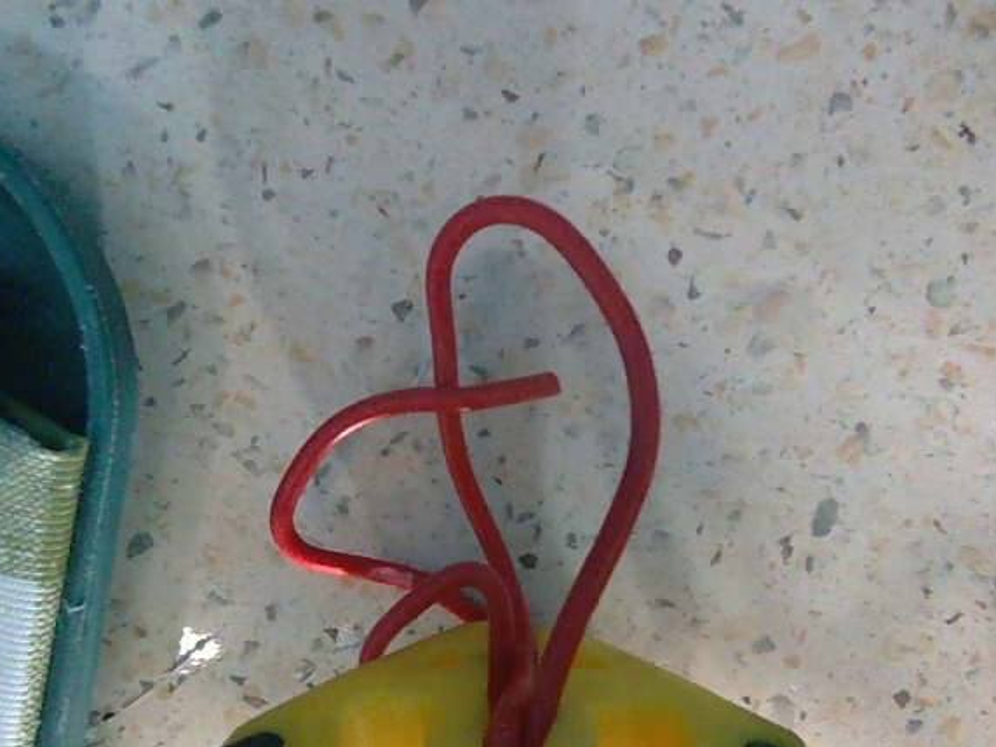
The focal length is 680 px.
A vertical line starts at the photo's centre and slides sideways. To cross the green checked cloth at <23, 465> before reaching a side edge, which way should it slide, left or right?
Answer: left
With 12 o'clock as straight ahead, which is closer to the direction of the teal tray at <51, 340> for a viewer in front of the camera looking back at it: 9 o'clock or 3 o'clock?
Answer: 3 o'clock
